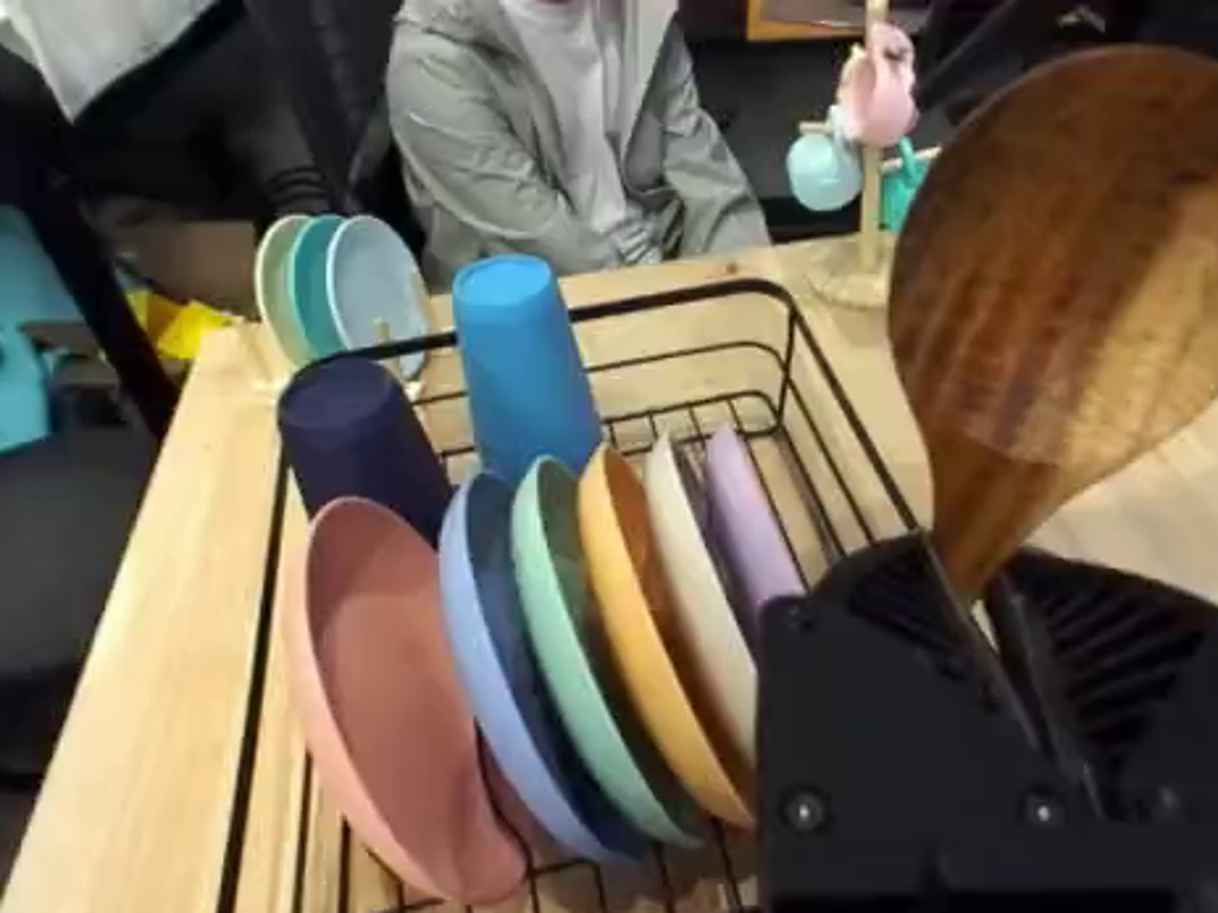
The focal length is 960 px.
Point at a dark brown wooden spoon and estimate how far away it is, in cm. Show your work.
Pixel: (1090, 264)
Edge pixels: (947, 148), (1179, 424)
Span in pixels = √((1179 − 947)² + (424 − 148)²) = 361 px
Actual span ≈ 6.4 cm
Distance = focal length × actual span ÷ span in pixels = 960 × 6.4 ÷ 361 = 17.0 cm
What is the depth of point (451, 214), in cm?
122.0
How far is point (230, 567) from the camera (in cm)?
58.1
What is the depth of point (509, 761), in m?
0.326
